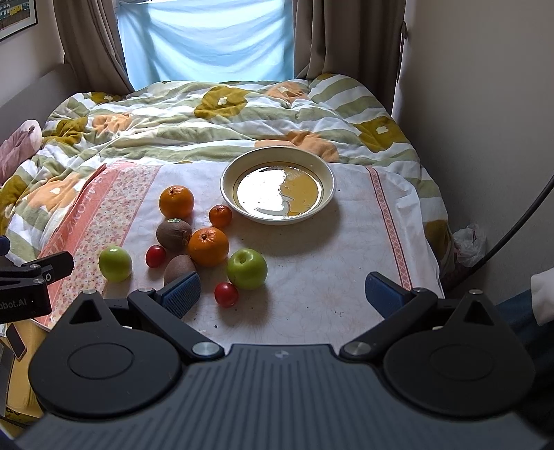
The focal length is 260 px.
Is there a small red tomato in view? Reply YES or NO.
YES
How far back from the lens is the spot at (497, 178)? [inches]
around 24.3 inches
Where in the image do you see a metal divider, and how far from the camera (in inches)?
metal divider not visible
